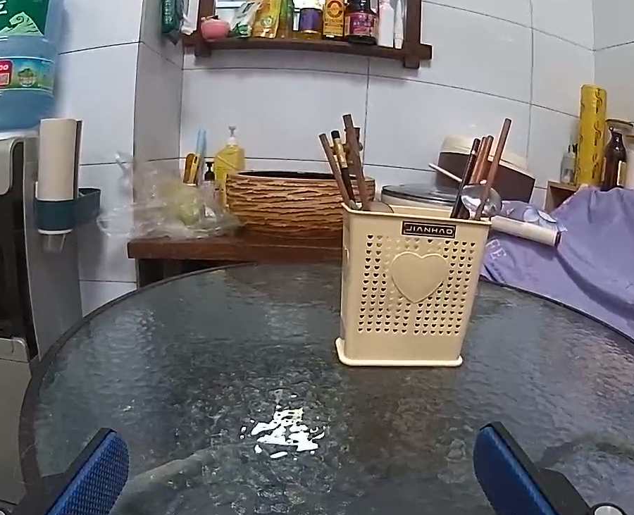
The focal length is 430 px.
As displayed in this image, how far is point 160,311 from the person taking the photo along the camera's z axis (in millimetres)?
541

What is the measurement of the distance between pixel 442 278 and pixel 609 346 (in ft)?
1.07

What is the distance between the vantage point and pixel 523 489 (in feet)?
0.25

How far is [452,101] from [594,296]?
2.669ft

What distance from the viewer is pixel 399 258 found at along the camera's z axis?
0.40m

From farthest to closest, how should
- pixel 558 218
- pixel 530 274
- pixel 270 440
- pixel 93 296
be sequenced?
pixel 558 218, pixel 93 296, pixel 530 274, pixel 270 440

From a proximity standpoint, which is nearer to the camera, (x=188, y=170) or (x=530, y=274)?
(x=530, y=274)

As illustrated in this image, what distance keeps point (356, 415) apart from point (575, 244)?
835 mm

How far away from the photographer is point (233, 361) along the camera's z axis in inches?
16.65

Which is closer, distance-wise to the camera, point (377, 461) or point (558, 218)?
point (377, 461)

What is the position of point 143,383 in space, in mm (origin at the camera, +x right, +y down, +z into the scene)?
(-161, 114, 365)

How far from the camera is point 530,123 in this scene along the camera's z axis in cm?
136.6

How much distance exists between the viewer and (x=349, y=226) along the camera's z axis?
39.8cm

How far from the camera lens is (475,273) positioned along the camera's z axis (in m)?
0.41

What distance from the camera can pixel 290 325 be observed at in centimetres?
52.4

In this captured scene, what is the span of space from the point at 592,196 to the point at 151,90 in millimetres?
1299

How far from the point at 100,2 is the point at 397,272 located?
998 millimetres

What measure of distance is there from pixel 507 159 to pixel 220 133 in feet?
2.92

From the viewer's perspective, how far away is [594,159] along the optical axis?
120.4cm

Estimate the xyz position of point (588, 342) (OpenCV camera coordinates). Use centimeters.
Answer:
(38.8, 11.0, 51.9)

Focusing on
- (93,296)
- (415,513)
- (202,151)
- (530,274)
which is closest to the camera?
(415,513)

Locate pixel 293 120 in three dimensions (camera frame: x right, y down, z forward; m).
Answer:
(-0.073, -0.439, 1.337)

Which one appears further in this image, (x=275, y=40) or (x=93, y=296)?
(x=275, y=40)
